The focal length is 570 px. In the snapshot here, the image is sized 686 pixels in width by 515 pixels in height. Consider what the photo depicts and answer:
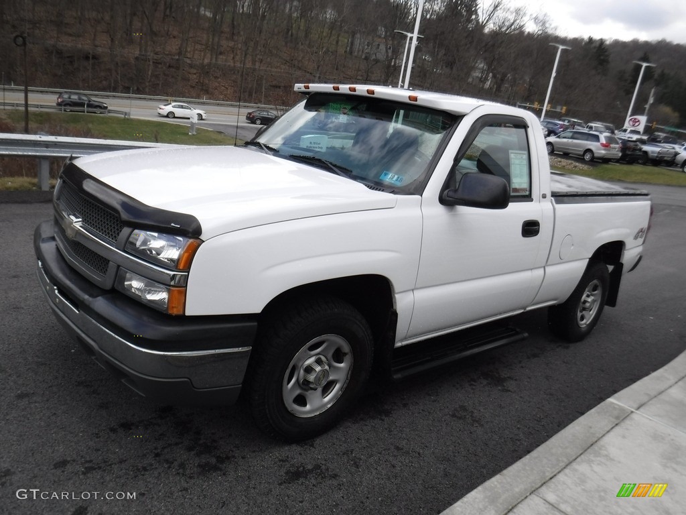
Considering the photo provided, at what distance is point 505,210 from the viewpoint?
3.87 metres

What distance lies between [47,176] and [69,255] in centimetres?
620

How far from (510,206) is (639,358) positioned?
2.50m

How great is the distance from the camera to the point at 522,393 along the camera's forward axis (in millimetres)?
4328

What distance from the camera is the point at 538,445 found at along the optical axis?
11.9 feet

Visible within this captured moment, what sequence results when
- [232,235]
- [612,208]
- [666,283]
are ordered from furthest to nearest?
[666,283]
[612,208]
[232,235]

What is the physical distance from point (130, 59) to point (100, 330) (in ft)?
211

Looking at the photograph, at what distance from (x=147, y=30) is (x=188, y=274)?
73.2 metres

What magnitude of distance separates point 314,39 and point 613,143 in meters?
51.1

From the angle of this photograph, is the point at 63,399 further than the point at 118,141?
No

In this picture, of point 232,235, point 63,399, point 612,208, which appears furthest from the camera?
point 612,208

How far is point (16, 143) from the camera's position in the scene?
26.3ft

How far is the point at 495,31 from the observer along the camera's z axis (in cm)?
4819

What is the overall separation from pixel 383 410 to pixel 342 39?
74658mm

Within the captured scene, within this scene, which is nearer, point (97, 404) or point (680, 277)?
point (97, 404)

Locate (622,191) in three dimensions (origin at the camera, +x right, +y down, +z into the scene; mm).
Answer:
(2584, -610, 5262)

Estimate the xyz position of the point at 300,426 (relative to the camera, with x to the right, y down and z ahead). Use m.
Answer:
(-0.24, 0.94, 3.17)

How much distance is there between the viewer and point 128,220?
264 centimetres

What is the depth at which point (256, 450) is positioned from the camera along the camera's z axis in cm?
312

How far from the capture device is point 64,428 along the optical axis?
3.04m

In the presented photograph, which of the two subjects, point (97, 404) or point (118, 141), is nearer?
point (97, 404)

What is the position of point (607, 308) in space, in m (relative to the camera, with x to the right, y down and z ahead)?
(3.13, 0.61, 6.73)

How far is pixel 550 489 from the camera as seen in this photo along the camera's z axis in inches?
119
